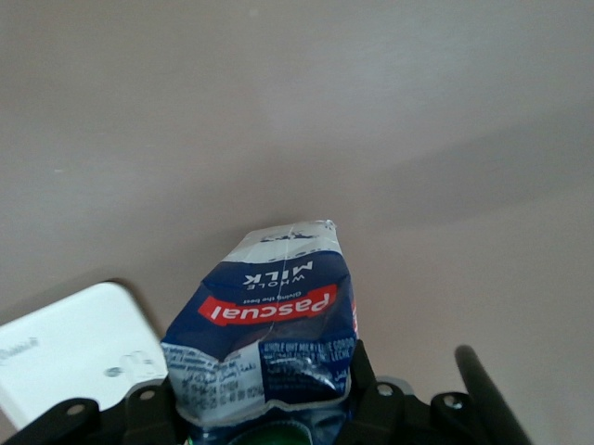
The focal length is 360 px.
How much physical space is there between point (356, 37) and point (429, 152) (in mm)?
158

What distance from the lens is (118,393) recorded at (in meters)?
0.559

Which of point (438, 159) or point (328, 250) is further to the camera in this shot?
point (438, 159)

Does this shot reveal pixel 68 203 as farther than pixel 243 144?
Yes

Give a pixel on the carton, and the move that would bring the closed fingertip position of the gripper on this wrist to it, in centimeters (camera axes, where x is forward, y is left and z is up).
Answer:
[270, 315], offset (-3.3, 0.0, 2.6)

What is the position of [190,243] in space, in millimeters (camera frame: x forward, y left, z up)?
(488, 148, -26)

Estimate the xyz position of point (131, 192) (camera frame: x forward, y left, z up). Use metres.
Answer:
(0.474, 0.223, 0.042)

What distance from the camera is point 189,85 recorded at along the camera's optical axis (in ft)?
1.416

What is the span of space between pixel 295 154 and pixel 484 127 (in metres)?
0.227

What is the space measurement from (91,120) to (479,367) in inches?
19.44

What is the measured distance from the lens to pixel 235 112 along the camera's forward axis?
1.433 feet

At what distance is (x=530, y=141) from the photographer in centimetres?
42.1

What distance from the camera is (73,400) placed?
106 mm

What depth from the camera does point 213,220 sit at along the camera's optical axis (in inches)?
18.78

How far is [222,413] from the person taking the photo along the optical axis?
0.108 metres

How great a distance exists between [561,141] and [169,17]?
18.90 inches

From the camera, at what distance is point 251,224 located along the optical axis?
1.558ft
